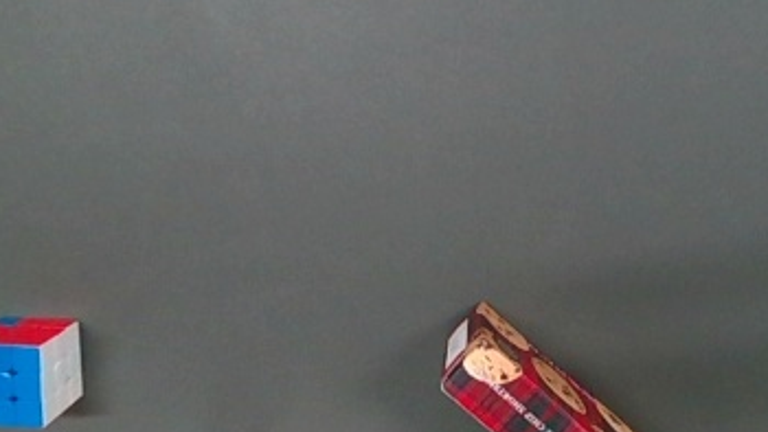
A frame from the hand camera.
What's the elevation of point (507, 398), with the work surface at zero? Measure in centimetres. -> It's 8.2 centimetres up.
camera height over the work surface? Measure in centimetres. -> It's 55.9 centimetres up.
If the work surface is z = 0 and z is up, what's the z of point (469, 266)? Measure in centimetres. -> Its height is 0.0 centimetres.
